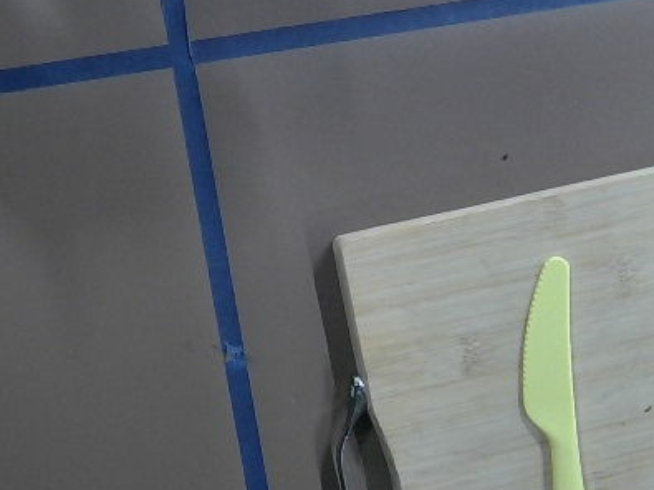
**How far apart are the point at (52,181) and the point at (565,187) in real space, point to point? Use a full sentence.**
As the crow flies, the point at (52,181) to the point at (565,187) is 22.4 centimetres.

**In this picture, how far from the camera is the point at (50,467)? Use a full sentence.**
In camera coordinates, the point at (50,467) has a depth of 32.8 centimetres.

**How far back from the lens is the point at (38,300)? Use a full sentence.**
Along the camera's viewing axis, the point at (38,300) is 32.6 centimetres out.

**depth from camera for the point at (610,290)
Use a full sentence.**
The distance between the camera and the point at (610,290) comes out to 34.7 centimetres.

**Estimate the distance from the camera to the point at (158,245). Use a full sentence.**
The camera sees the point at (158,245) at a depth of 33.3 centimetres.

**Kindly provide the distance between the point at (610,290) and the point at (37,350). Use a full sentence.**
The distance from the point at (610,290) to the point at (37,350) is 25.3 centimetres.

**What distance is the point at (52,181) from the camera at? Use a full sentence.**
The estimated depth of the point at (52,181) from the camera is 32.5 centimetres.

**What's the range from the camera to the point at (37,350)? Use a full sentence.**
Along the camera's viewing axis, the point at (37,350) is 32.6 centimetres out.

